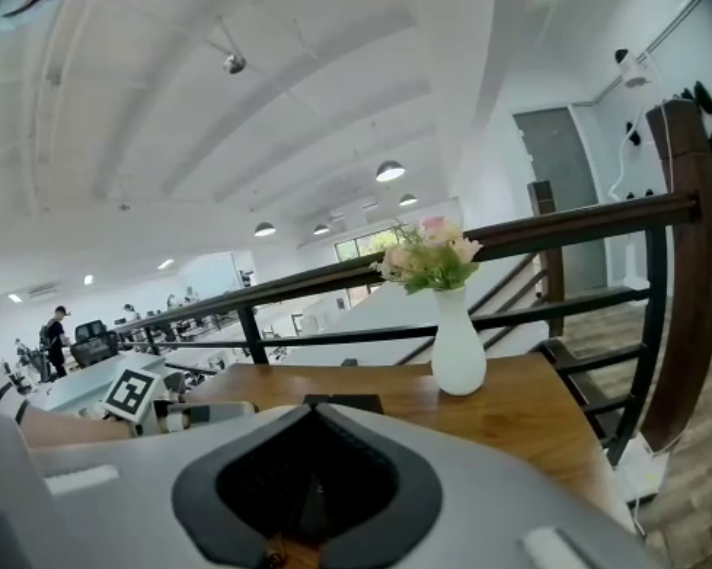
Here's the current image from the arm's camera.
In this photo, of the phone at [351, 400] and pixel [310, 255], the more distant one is pixel [310, 255].
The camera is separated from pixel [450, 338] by 0.4 m.
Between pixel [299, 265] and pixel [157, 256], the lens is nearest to pixel [157, 256].
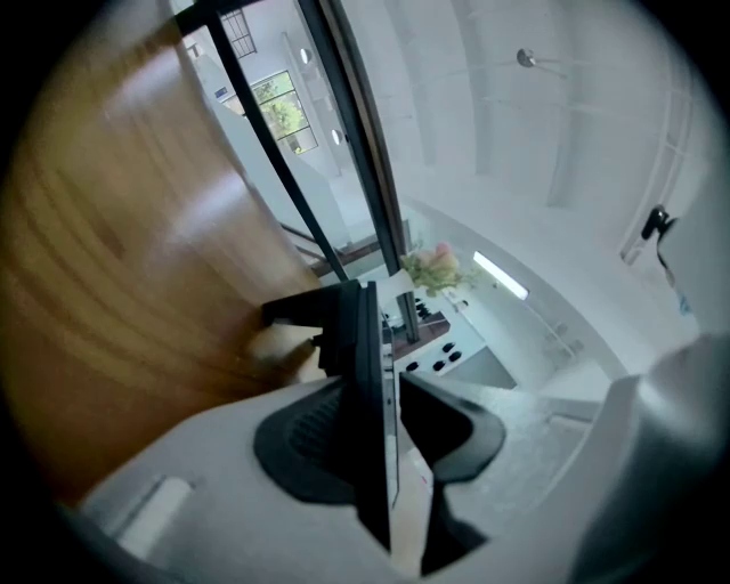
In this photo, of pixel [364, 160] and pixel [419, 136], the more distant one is pixel [419, 136].
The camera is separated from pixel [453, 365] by 2.8 m.
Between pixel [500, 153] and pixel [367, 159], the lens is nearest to pixel [367, 159].
